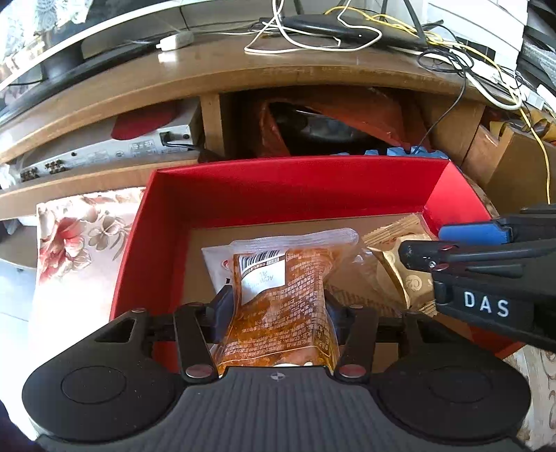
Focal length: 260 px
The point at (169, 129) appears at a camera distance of 255 mm.
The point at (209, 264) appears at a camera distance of 196 mm.
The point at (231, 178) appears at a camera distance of 209 mm.
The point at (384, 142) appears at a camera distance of 349 mm.
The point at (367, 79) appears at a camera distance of 215 mm.
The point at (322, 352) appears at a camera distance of 117 mm.
